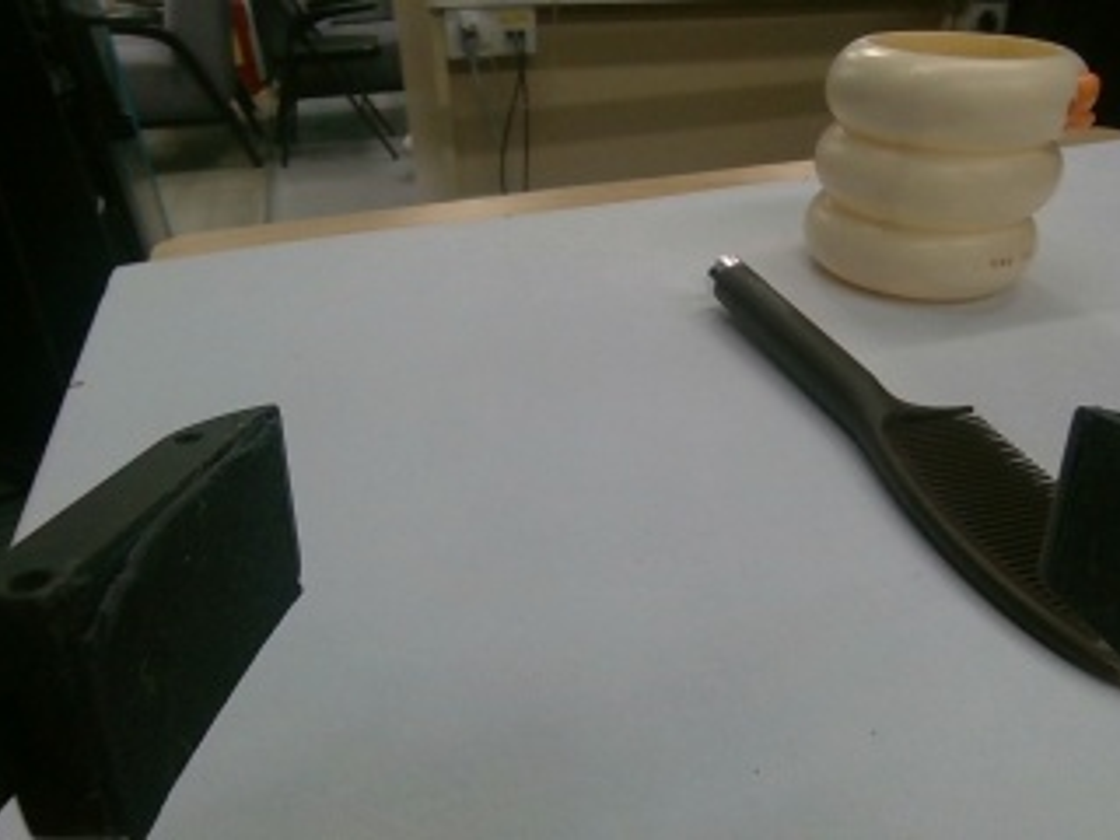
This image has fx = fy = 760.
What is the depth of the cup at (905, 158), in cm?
30.9
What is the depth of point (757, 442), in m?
0.250
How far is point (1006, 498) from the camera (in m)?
0.213
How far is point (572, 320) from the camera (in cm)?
32.4
